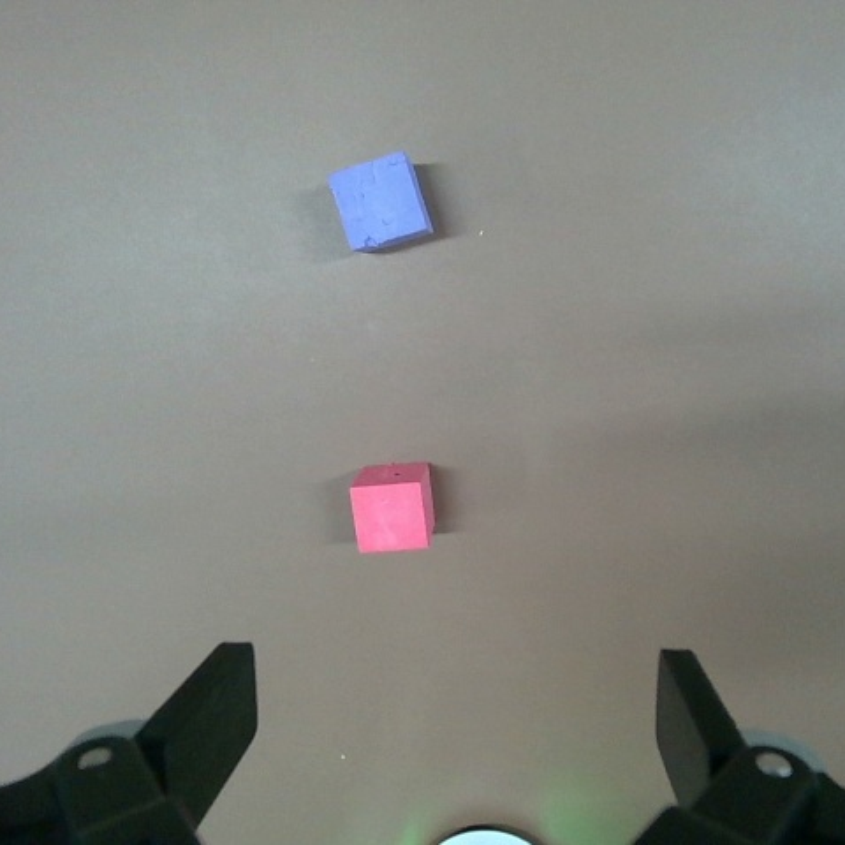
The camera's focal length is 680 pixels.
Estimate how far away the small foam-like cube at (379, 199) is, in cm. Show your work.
True size ≈ 6.2 cm
Edges: (367, 163), (395, 245)
Apparent size = √((395 - 367)² + (245 - 163)²) = 87 px
Distance from the camera = focal length × true size / apparent size = 680 × 6.2 / 87 = 48.5 cm
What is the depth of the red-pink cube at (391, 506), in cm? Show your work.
True size ≈ 7.4 cm
Edges: (389, 466), (395, 550)
Apparent size = √((395 - 389)² + (550 - 466)²) = 84 px
Distance from the camera = focal length × true size / apparent size = 680 × 7.4 / 84 = 59.9 cm
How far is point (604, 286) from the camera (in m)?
0.586
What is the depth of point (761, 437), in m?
0.616
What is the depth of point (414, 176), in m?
0.533
